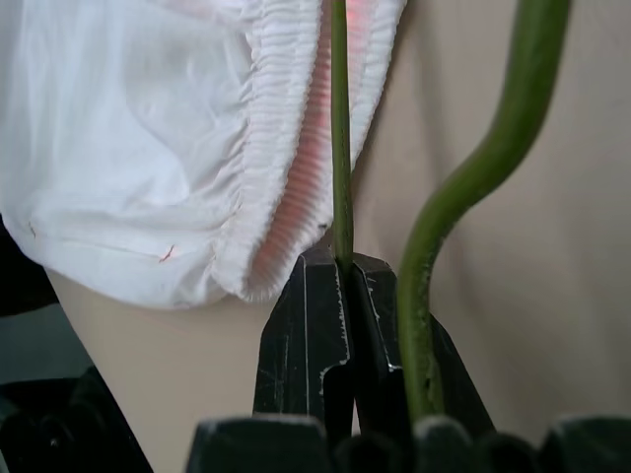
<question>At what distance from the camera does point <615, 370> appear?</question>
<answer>Around 0.101m</answer>
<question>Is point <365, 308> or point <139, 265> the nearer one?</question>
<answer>Point <365, 308></answer>
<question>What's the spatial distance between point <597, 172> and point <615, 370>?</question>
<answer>Around 0.052m</answer>
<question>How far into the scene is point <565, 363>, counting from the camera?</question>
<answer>Around 0.106m</answer>
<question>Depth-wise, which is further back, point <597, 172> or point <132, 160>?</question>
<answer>Point <132, 160></answer>
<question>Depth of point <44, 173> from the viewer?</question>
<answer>Around 0.272m</answer>
